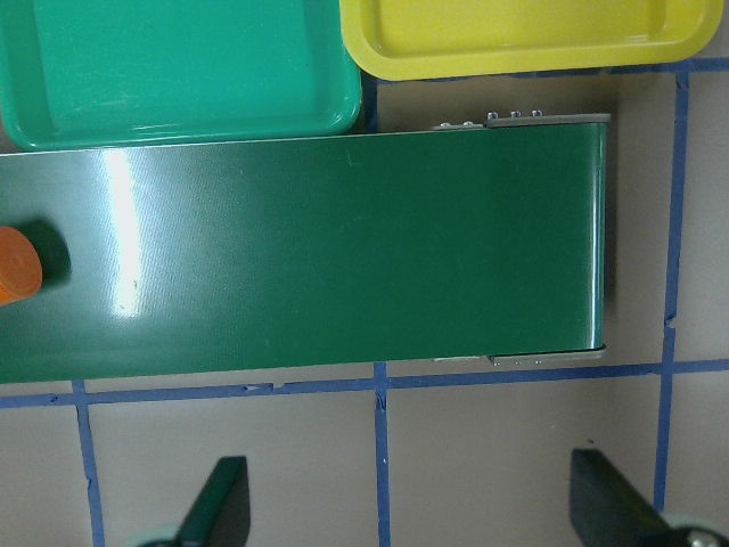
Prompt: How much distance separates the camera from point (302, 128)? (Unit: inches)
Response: 15 inches

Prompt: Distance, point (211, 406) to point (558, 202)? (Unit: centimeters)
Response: 31 centimeters

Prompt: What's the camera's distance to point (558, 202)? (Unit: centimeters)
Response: 34 centimeters

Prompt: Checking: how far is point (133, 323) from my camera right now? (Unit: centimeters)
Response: 35 centimeters

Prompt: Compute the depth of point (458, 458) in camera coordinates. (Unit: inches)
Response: 18 inches

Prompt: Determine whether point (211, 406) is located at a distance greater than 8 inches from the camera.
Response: yes

